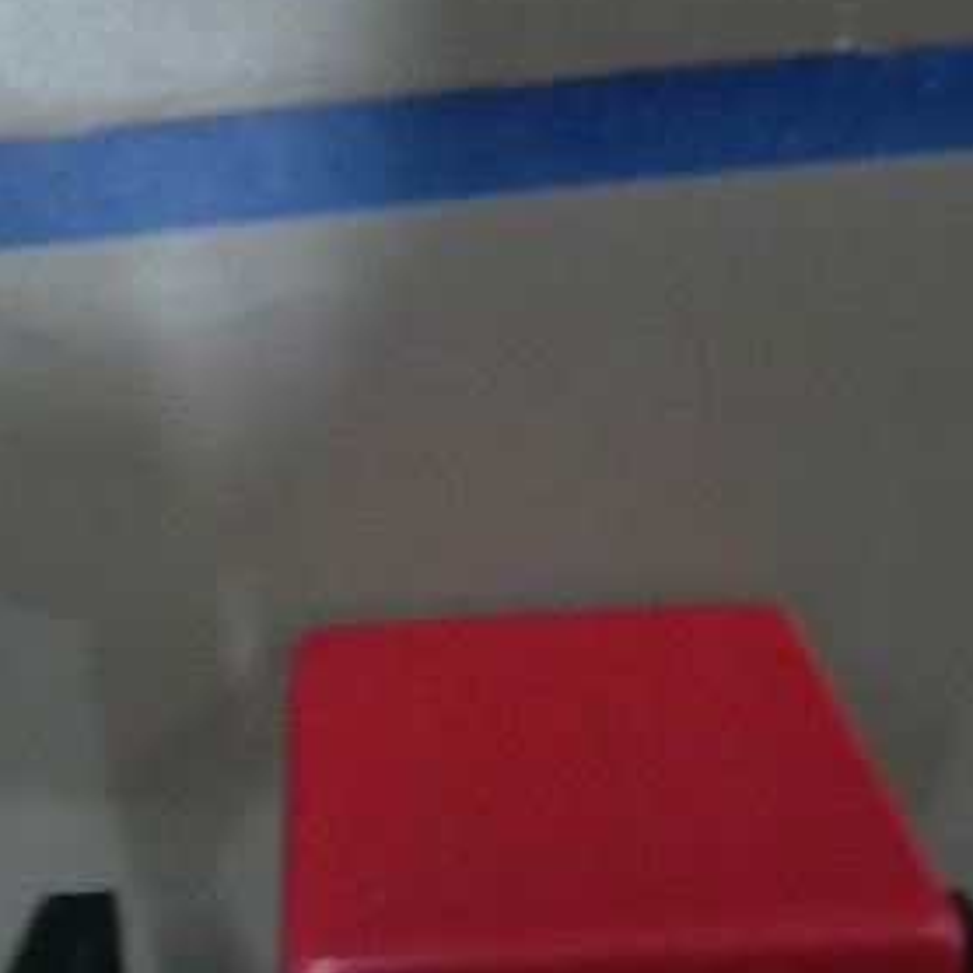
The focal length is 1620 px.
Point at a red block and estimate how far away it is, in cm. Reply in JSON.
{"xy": [621, 936], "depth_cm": 11.8}
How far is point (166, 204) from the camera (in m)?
0.14
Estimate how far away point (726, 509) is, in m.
0.16
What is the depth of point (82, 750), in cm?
16.4
